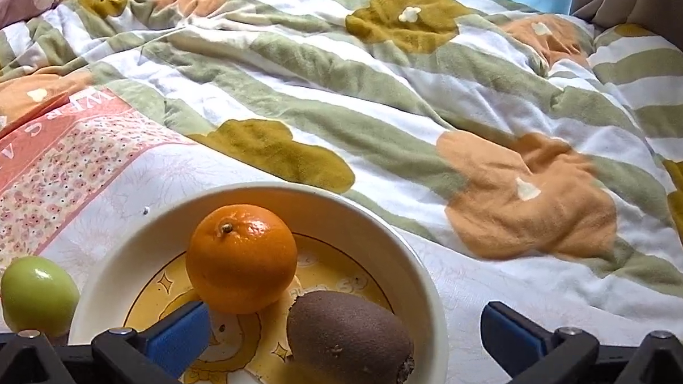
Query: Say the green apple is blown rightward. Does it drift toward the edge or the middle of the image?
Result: the middle
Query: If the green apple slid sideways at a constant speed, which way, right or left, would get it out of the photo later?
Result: right
